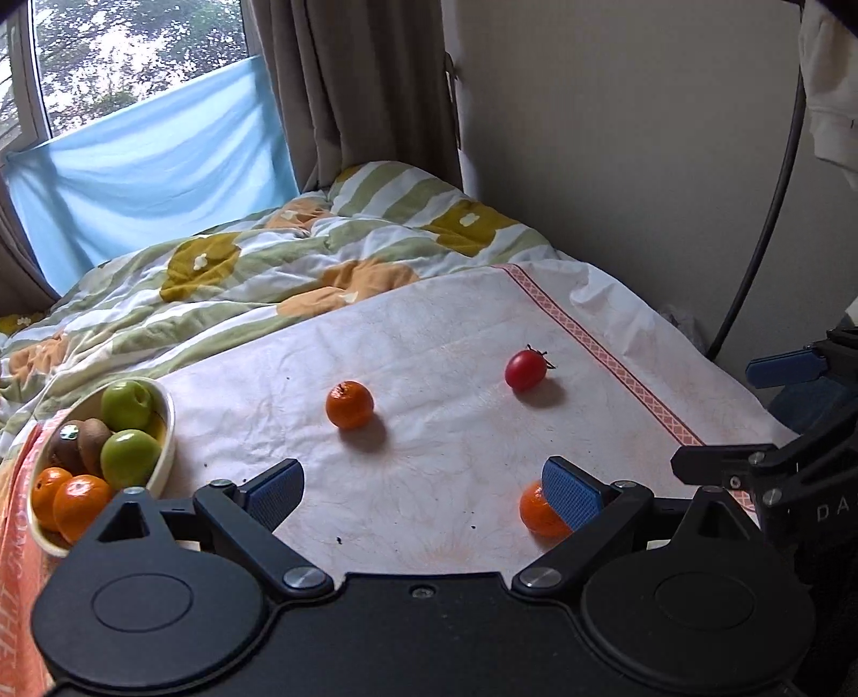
Sorting the red tomato at (x=529, y=366) and the large orange at (x=349, y=402) by pixel x in ascending order, which comes first, the large orange at (x=349, y=402) or the red tomato at (x=529, y=366)? Return JSON.
Answer: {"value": "the large orange"}
Which side of the red tomato at (x=529, y=366) is the midpoint between the large orange at (x=349, y=402) and the red tomato at (x=529, y=366), right or left? Return JSON.
Answer: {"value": "left"}
Is the bowl at (x=87, y=407)'s pixel x-coordinate greater than half the image width? Return JSON.
Answer: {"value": "no"}
